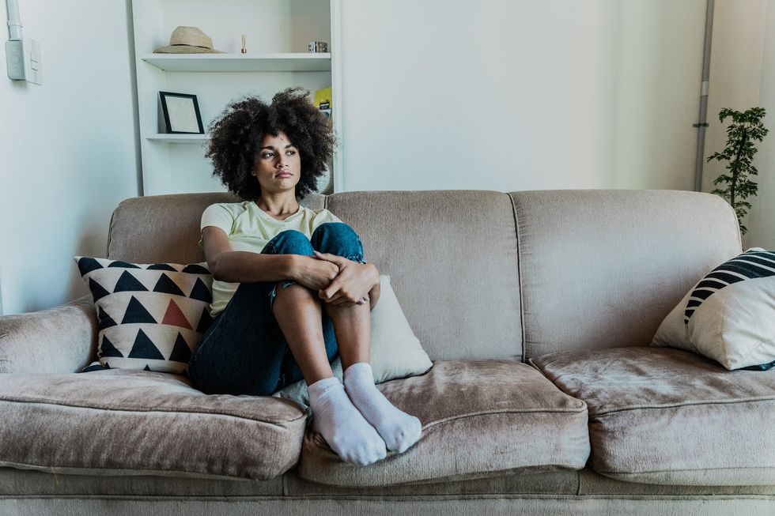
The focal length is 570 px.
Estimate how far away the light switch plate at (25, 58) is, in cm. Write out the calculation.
Endpoints: (26, 37), (26, 82)
Actual span ≈ 12.7 cm
Span in the image = 82 − 37 = 45 px
Distance from the camera = focal length × actual span ÷ span in the image = 570 × 12.7 ÷ 45 = 160.9 cm
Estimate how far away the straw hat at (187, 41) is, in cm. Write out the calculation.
Endpoints: (153, 51), (219, 51)
Actual span ≈ 27.0 cm
Span in the image = 219 − 153 = 66 px
Distance from the camera = focal length × actual span ÷ span in the image = 570 × 27.0 ÷ 66 = 233.2 cm
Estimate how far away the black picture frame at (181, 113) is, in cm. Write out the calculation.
Endpoints: (161, 130), (204, 130)
Actual span ≈ 18.7 cm
Span in the image = 204 − 161 = 43 px
Distance from the camera = focal length × actual span ÷ span in the image = 570 × 18.7 ÷ 43 = 247.9 cm
